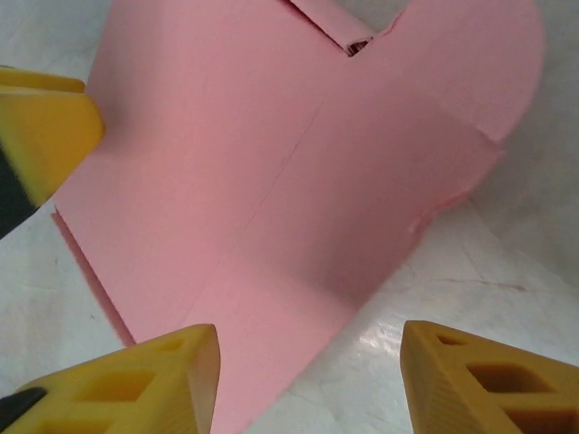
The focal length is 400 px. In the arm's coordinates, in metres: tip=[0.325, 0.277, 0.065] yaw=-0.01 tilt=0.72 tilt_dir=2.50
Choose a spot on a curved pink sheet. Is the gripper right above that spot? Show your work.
Curved pink sheet: pixel (270, 171)
Going straight down, the gripper lands at: (396, 289)
Error right in the picture ≈ -0.020 m
Error up in the picture ≈ 0.041 m
Picture right, in the arm's axes = (cos(yaw), sin(yaw)) = (cos(-0.01), sin(-0.01)) = (1.000, -0.010)
Picture up, in the arm's axes = (-sin(yaw), cos(yaw)) = (0.010, 1.000)
Move = error right × picture right + error up × picture up = -0.020 × (1.000, -0.010) + 0.041 × (0.010, 1.000) = (-0.020, 0.041) m
New position = tip + move = (0.325, 0.277) + (-0.020, 0.041) = (0.305, 0.318) m
Distance to move = √((-0.020)² + 0.041²) = 0.046 m
Lined up (within 0.02 m)? 0.046 ≥ 0.02, so no
